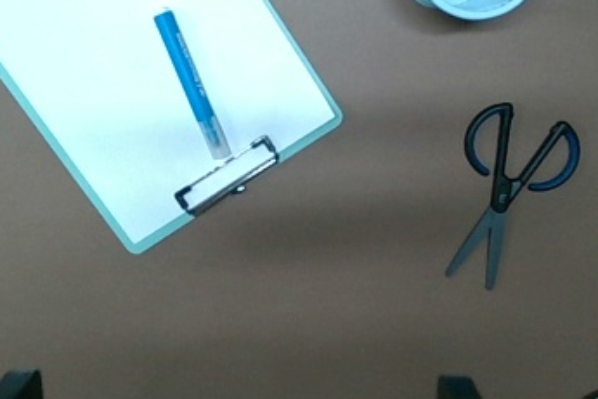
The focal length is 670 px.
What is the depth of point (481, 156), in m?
0.569
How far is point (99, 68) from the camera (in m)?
0.558
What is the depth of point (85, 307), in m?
0.602
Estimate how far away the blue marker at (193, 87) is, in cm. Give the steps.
True size ≈ 12.9 cm
Opposite edges: (161, 12), (223, 158)
Apparent size = √((223 - 161)² + (158 - 12)²) = 159 px
Distance from the camera = focal length × true size / apparent size = 670 × 12.9 / 159 = 54.4 cm
